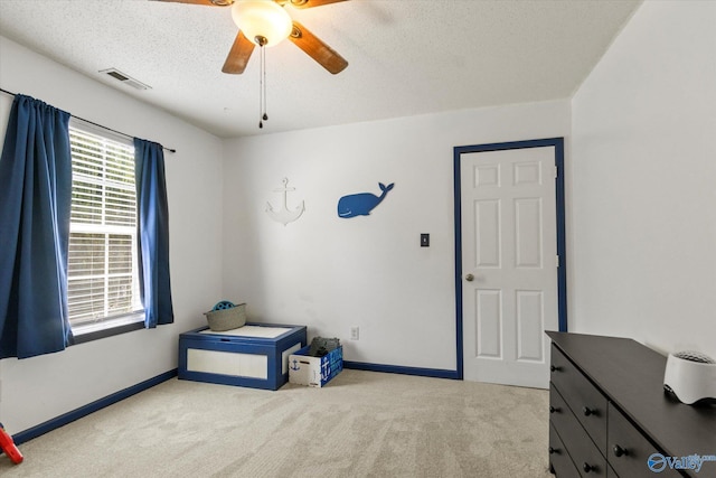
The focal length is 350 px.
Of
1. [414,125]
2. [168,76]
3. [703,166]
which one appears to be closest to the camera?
[703,166]

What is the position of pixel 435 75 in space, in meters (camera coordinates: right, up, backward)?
(0.56, 1.18, -2.54)

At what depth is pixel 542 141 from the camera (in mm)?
2980

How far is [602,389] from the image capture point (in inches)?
47.1

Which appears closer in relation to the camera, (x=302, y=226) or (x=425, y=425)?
(x=425, y=425)

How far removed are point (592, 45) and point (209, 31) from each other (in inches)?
90.2

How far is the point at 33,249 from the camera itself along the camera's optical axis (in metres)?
2.17

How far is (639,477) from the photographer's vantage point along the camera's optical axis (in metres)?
0.99

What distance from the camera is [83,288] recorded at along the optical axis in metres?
2.56

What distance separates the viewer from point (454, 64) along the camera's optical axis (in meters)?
2.38

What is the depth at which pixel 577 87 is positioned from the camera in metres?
2.73

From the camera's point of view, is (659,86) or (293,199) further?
(293,199)

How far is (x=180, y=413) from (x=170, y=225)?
1632 millimetres

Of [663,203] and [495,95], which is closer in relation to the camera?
[663,203]

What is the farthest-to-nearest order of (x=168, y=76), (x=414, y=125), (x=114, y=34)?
(x=414, y=125) > (x=168, y=76) > (x=114, y=34)

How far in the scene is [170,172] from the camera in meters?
3.28

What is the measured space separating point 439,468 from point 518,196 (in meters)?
2.17

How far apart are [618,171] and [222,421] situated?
2.94 m

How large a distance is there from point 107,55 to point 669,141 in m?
3.12

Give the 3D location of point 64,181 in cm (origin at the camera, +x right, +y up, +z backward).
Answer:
(-195, 38, -234)

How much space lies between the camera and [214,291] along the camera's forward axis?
3.83 meters

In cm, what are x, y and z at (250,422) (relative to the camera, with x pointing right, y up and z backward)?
(-73, -125, -240)

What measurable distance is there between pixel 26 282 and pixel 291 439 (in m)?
1.85
